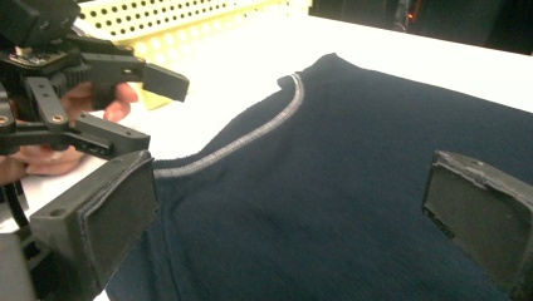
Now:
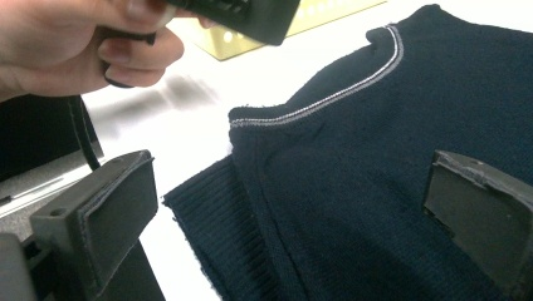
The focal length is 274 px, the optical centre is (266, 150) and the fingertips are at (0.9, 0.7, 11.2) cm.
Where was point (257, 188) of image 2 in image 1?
[160, 233]
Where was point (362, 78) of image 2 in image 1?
[264, 123]
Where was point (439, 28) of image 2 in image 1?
[334, 73]
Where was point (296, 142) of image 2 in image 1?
[199, 187]
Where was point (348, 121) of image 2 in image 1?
[246, 164]
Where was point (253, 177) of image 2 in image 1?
[158, 224]
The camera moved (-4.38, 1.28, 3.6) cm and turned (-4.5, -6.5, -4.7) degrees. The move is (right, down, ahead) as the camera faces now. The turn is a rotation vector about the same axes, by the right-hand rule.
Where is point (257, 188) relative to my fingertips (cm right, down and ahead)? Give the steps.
Match in image 1: (160, 233)
Lens distortion: small
With the camera's turn undone = (160, 233) rotated by (4.5, 6.5, 4.7) degrees = (191, 200)
Disparity in x = 191 - 257 = -66 px
Pixels from centre = 191 - 266 = -75 px
Depth = (focal length * move right - pixels from centre * move ahead) / disparity = (274 * (-4.38) - (-75) * 3.6) / (-66) = (-1200.12 - (-270)) / (-66) = -930.12 / (-66) = 14.1 cm
Right of the camera = (x - centre x) * depth / focal length = (257 - 266) * 14.1 / 274 = -0.5 cm
Down from the camera = (y - centre y) * depth / focal length = (188 - 150) * 14.1 / 274 = 2.0 cm
From the fingertips = (right, down, depth) - fingertips = (-0.5, 2.0, 14.1) - (0.9, 0.7, 11.2) = (-1.4, 1.3, 2.9) cm
Is that point where the fingertips would close? no
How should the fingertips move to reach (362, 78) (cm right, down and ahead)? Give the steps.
Match in image 1: (264, 123)
Lens distortion: small
With the camera's turn undone = (264, 123) rotated by (4.5, 6.5, 4.7) degrees = (298, 102)
Disparity in x = 298 - 362 = -64 px
Pixels from centre = 298 - 266 = 32 px
Depth = (focal length * move right - pixels from centre * move ahead) / disparity = (274 * (-4.38) - 32 * 3.6) / (-64) = (-1200.12 - 115.2) / (-64) = -1315.32 / (-64) = 20.6 cm
Right of the camera = (x - centre x) * depth / focal length = (362 - 266) * 20.6 / 274 = 7.2 cm
Down from the camera = (y - centre y) * depth / focal length = (78 - 150) * 20.6 / 274 = -5.4 cm
From the fingertips = (right, down, depth) - fingertips = (7.2, -5.4, 20.6) - (0.9, 0.7, 11.2) = (6.3, -6.1, 9.4) cm
Is that point where the fingertips would close? no
